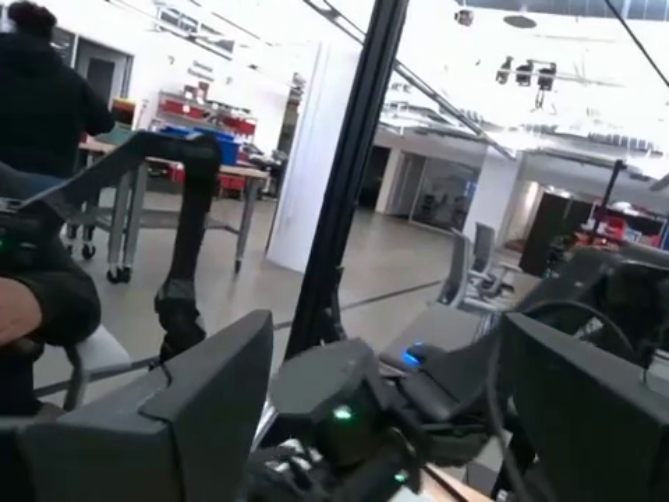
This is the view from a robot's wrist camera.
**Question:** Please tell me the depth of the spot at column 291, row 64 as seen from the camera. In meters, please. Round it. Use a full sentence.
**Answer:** Seen from the camera, the spot at column 291, row 64 lies at a depth of 4.90 m.

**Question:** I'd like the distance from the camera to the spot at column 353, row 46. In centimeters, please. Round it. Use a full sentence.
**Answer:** The distance from the camera to the spot at column 353, row 46 is 384 cm.

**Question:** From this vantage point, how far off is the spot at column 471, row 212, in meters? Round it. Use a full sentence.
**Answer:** The camera is separated from the spot at column 471, row 212 by 5.07 m.

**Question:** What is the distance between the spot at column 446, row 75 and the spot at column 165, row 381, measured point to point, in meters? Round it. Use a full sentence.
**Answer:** Between the spot at column 446, row 75 and the spot at column 165, row 381, the distance is 5.24 m.

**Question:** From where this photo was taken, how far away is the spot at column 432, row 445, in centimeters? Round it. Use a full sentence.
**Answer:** From the viewpoint of this photo, the spot at column 432, row 445 is 31 cm away.

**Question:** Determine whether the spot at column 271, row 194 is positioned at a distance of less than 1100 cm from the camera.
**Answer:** Yep.

